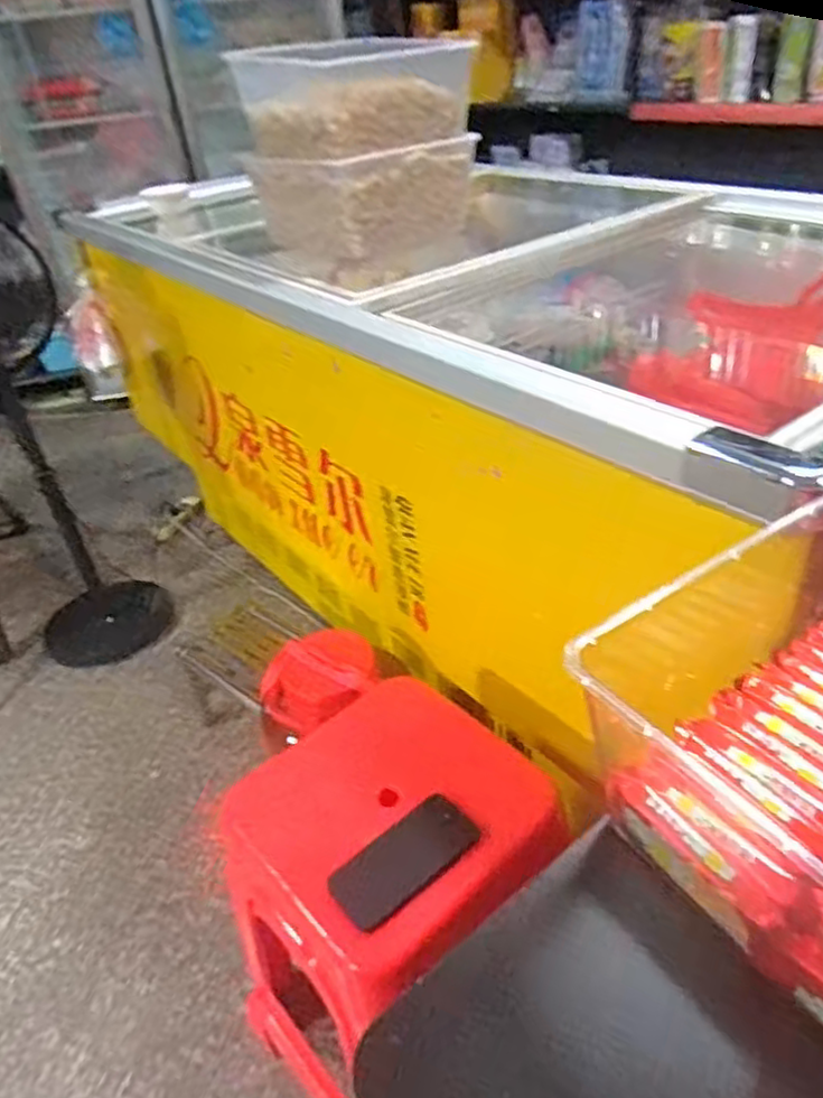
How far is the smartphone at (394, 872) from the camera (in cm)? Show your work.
Edges: (342, 914), (466, 814)
Actual size across the view ~ 15.5 cm
Size in pixels = sqrt((466 - 342)**2 + (914 - 814)**2) = 159 px
Focal length ~ 750 px
Distance = focal length * actual size / size in pixels = 750 * 15.5 / 159 = 73.1 cm
